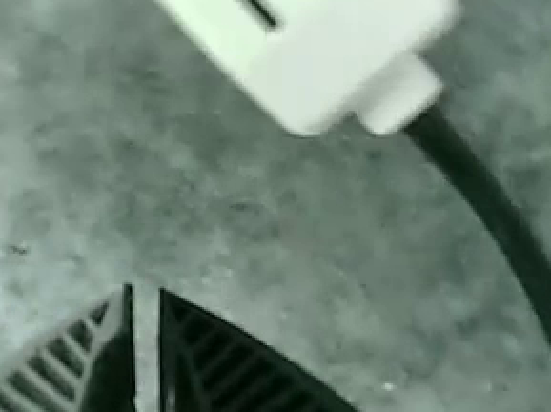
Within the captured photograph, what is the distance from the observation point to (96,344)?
10.7 cm

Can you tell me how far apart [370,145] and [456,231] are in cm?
1.7

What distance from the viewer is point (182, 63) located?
11.5cm

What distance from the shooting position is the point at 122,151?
119mm

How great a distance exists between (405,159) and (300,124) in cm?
2.5

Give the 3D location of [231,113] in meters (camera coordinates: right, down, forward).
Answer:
(-0.006, -0.013, 0.117)

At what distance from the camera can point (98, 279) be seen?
0.124m

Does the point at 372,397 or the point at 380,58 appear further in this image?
the point at 372,397

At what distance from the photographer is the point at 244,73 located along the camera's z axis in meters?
0.096

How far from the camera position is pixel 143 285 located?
0.407 feet

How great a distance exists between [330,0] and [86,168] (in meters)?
0.045

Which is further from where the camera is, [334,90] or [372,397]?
[372,397]

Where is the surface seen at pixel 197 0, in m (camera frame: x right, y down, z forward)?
(-0.009, -0.022, 0.094)

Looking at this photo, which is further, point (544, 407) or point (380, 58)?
point (544, 407)

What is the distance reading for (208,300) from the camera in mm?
125

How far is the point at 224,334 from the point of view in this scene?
0.109m

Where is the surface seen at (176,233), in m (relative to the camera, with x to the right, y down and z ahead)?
(-0.014, 0.004, 0.122)

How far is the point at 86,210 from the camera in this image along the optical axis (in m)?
0.121

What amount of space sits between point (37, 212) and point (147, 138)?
0.020 m
